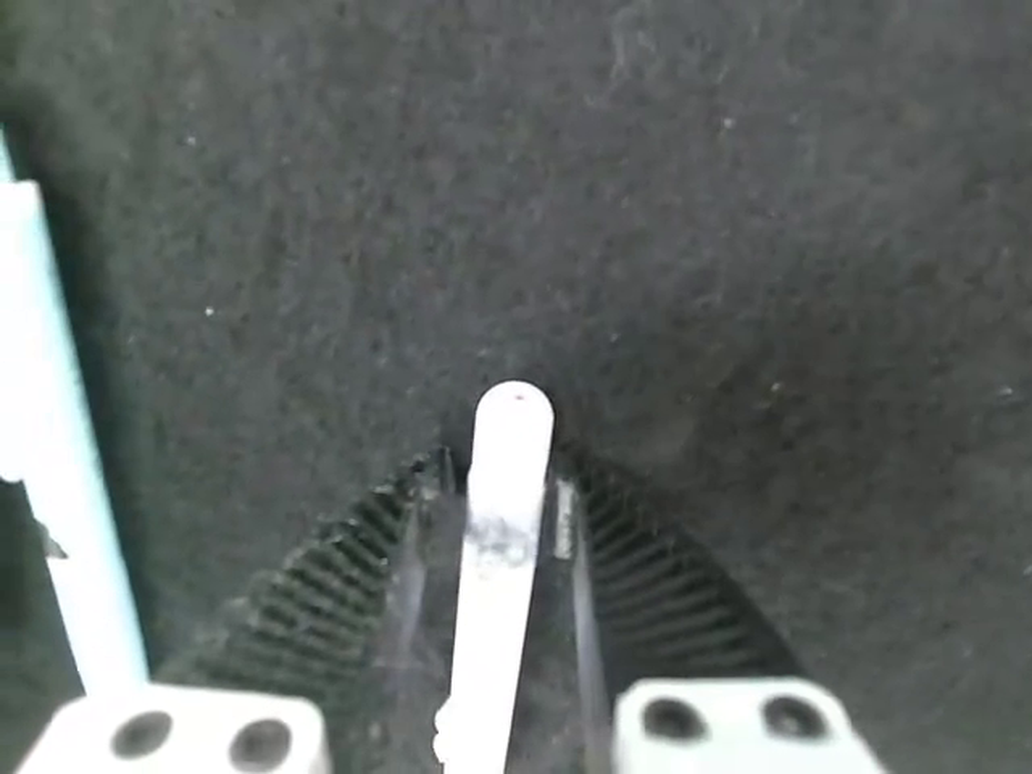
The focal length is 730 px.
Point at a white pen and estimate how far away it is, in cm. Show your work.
Pixel: (503, 486)
Edge pixels: (461, 574), (533, 583)
Apparent size = √((533 − 461)² + (583 − 574)²) = 73 px
Real size ≈ 1.2 cm
Depth = focal length × real size ÷ apparent size = 730 × 1.2 ÷ 73 = 12.0 cm
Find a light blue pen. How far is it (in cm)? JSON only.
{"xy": [49, 437], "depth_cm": 11.6}
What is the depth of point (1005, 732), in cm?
13.6
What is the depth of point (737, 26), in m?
0.083
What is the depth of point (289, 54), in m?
0.090
